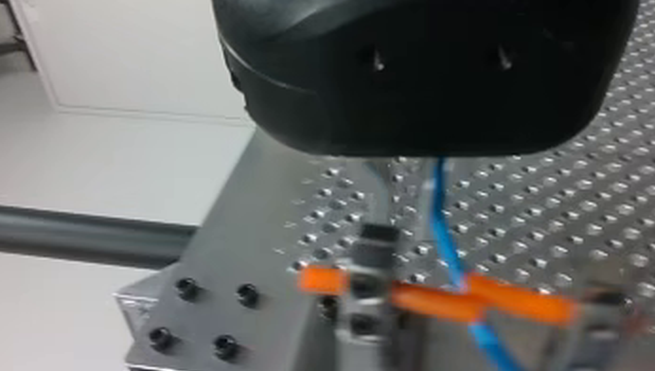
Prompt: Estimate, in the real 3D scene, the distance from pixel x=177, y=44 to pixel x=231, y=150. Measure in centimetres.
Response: 30.8 cm

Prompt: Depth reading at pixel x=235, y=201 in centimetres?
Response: 34.0 cm

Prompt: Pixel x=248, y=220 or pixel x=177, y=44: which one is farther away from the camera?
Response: pixel x=177, y=44

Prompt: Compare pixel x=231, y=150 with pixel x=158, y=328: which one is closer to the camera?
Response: pixel x=158, y=328

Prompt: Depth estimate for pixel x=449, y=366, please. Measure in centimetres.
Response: 24.5 cm

